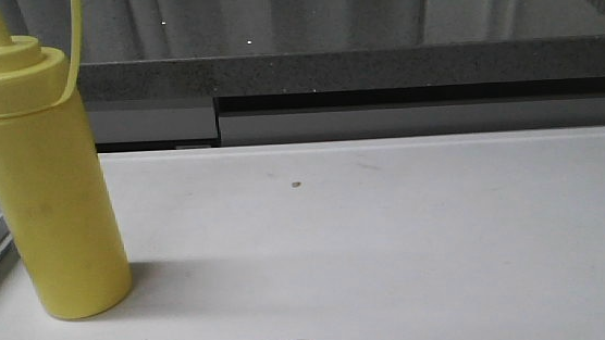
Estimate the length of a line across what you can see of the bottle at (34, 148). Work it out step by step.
Physical size ≈ 17.3 cm
Endpoints: (14, 36), (65, 318)
Size in the image = sqrt((65 - 14)^2 + (318 - 36)^2) = 287 px
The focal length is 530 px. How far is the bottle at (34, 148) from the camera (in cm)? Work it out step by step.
Depth = focal length * physical size / size in the image = 530 * 17.3 / 287 = 31.9 cm
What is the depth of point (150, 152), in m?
0.575
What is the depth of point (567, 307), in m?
0.341
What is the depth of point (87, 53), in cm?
55.2
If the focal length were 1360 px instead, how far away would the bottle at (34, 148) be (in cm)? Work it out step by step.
Depth = focal length * physical size / size in the image = 1360 * 17.3 / 287 = 82.0 cm
